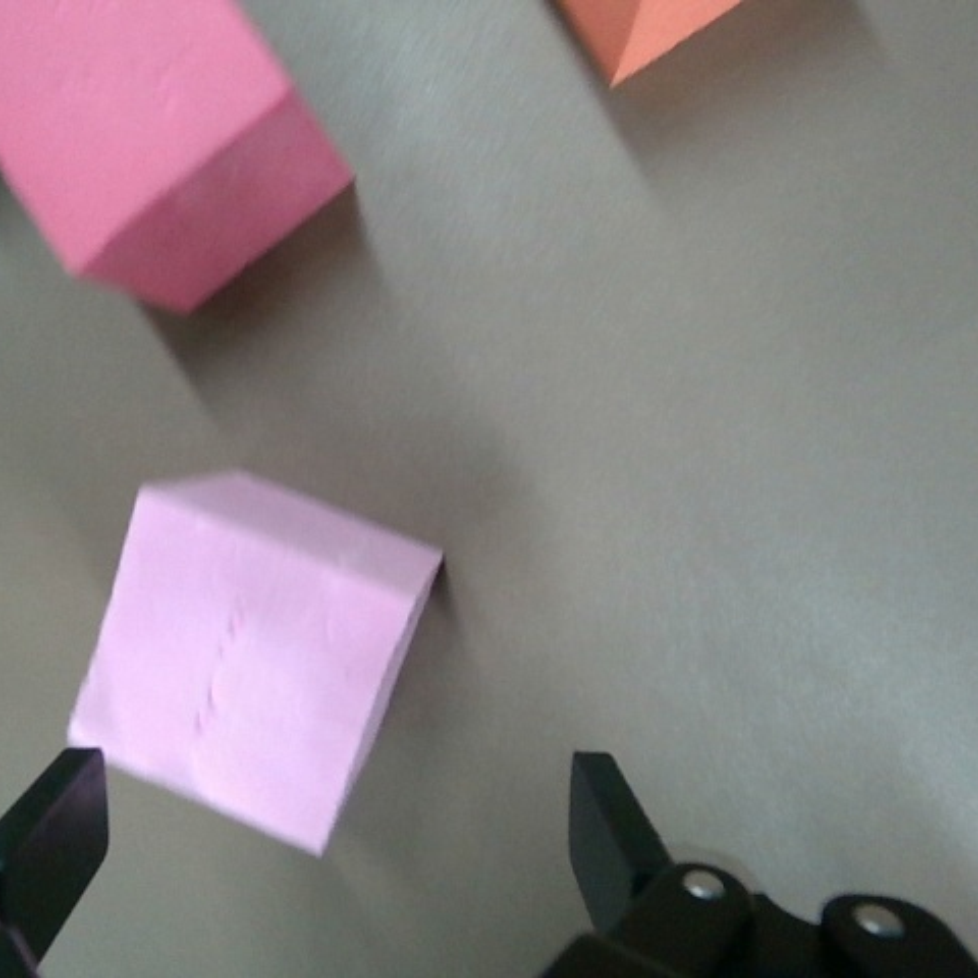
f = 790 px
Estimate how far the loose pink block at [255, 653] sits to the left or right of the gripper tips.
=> Left: 1.7 cm.
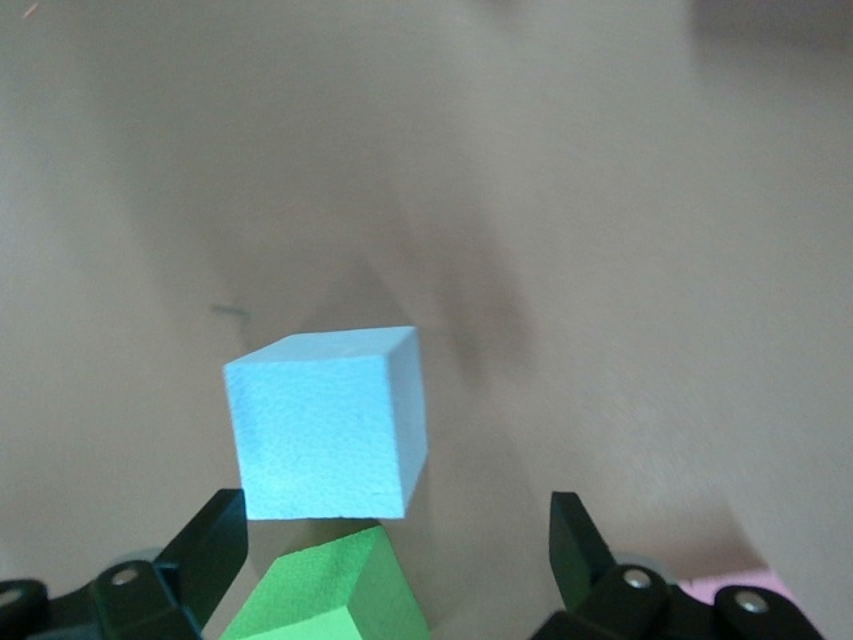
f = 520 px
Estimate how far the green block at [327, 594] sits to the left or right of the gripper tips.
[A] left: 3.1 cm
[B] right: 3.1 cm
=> [A] left: 3.1 cm
